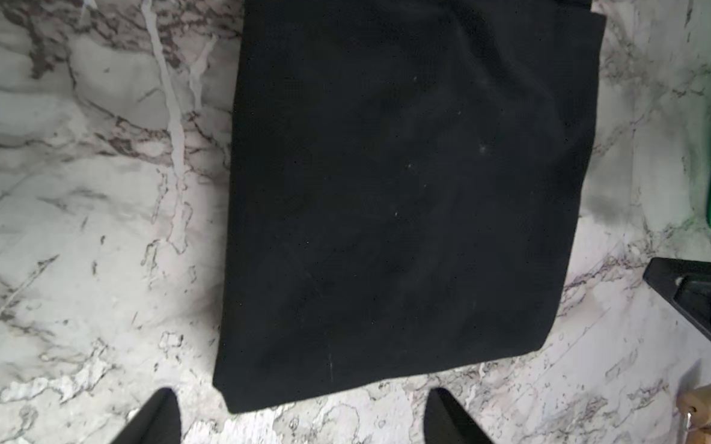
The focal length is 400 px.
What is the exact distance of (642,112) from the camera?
354 mm

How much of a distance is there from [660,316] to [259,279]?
436 millimetres

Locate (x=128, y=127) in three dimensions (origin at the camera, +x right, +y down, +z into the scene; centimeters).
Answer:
(-8.0, -3.1, 12.9)

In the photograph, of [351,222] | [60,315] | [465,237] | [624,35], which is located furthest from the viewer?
[624,35]

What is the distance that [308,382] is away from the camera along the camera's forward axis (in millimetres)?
181

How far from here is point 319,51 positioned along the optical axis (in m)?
0.156

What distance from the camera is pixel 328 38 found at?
0.515ft

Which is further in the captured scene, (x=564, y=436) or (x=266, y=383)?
(x=564, y=436)

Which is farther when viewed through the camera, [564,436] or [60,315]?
[564,436]

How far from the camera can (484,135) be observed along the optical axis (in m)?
0.220

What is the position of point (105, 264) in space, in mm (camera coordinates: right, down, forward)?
(-89, 14, 134)

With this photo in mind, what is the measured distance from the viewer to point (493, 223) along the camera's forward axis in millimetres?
239

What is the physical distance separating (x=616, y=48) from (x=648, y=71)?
5.6 cm

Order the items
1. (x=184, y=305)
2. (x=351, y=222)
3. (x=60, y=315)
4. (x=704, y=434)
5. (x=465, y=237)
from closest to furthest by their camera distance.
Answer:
(x=60, y=315) < (x=184, y=305) < (x=351, y=222) < (x=465, y=237) < (x=704, y=434)

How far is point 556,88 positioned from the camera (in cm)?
25.9

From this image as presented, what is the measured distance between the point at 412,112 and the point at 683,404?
0.514 meters

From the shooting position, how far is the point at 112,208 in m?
0.131

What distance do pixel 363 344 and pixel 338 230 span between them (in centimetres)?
5.4

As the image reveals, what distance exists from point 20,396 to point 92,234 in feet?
0.181

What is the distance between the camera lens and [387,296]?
199 mm

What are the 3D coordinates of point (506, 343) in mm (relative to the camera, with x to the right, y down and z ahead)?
(87, 66, 265)

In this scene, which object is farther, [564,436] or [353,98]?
[564,436]

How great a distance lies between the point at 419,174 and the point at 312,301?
7.5 centimetres
